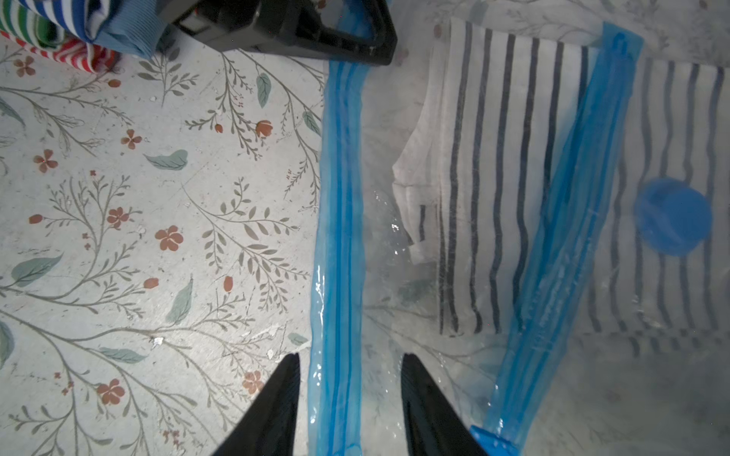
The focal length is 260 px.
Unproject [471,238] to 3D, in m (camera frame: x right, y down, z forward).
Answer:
(0.085, 0.009, 0.186)

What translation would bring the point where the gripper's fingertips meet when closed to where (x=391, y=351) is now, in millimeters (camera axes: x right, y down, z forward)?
(25, 30, 80)

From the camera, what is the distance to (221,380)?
0.165 meters

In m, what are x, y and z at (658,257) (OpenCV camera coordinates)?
(0.234, 0.023, 0.196)

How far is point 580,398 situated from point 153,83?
365mm

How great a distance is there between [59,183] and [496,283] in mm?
303

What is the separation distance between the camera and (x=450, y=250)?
0.605 feet

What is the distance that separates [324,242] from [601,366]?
21.8 centimetres

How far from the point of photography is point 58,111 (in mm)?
169

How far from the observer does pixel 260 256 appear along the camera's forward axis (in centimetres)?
17.3

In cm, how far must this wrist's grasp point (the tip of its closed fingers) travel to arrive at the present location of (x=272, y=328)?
9.5

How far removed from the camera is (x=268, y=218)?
0.576 feet

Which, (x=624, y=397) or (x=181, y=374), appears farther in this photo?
(x=624, y=397)

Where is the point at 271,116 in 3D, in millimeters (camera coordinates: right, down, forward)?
(-59, -71, 181)

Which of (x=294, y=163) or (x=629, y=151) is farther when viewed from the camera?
(x=629, y=151)

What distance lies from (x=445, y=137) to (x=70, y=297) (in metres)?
0.270

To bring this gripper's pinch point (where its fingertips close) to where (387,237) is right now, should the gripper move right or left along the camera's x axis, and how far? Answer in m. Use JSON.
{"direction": "right", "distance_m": 0.022}

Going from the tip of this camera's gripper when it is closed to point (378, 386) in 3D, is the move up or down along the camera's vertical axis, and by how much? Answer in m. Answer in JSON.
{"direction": "down", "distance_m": 0.051}

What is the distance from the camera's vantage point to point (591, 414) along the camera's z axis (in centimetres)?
18.2

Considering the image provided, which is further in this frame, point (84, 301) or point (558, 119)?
point (558, 119)

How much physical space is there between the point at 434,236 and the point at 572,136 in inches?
5.20

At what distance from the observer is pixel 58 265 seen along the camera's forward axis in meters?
0.163

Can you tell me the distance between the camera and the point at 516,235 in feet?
0.620

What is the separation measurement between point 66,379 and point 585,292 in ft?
1.160

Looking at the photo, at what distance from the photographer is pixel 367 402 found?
6.75 inches
